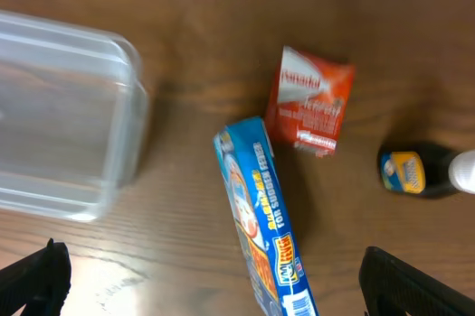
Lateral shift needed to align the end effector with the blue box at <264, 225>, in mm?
right by 33 millimetres
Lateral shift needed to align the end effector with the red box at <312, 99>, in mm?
right by 88 millimetres
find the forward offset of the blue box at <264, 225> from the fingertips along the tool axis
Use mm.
90 millimetres
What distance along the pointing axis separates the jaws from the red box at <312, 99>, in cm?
19.5 centimetres
